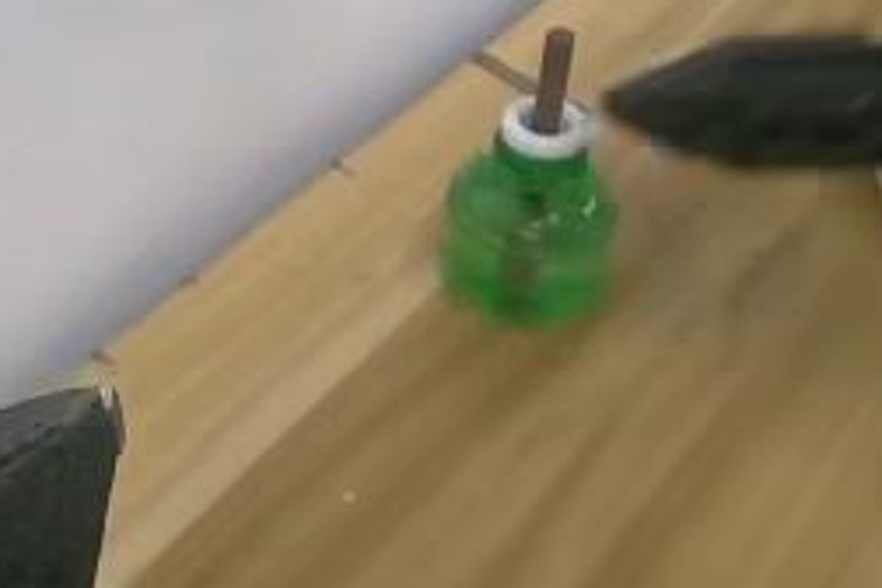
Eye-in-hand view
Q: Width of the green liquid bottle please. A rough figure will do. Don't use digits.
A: four centimetres
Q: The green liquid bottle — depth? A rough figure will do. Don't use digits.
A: thirty-five centimetres
